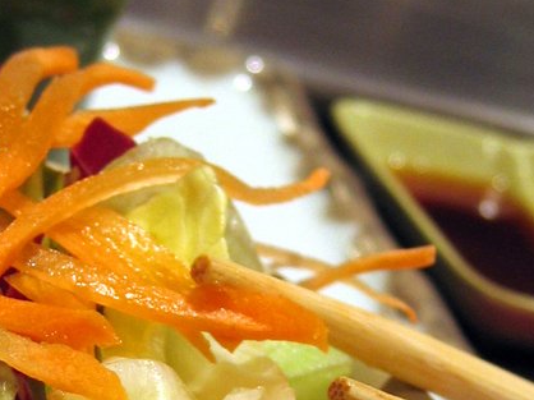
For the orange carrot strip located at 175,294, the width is 7 millimetres.
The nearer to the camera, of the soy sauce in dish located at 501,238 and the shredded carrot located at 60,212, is the shredded carrot.
